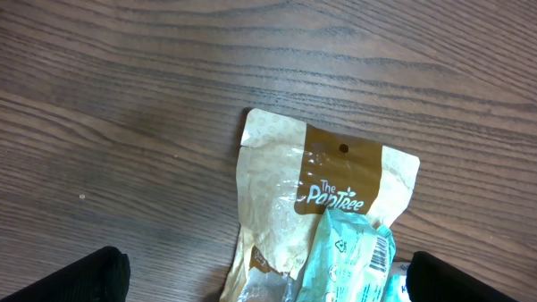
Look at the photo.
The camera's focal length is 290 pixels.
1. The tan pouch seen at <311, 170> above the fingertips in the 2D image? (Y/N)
Y
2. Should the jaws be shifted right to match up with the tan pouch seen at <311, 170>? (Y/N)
Y
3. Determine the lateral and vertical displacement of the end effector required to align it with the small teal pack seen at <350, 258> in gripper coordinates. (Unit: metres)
0.059 m to the right and 0.076 m down
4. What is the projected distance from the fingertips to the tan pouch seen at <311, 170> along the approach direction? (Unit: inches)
around 4.2 in
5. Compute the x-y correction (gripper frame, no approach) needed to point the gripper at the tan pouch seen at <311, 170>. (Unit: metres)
0.032 m to the right and 0.022 m down
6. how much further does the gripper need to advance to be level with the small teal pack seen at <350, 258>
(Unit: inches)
around 3.1 in
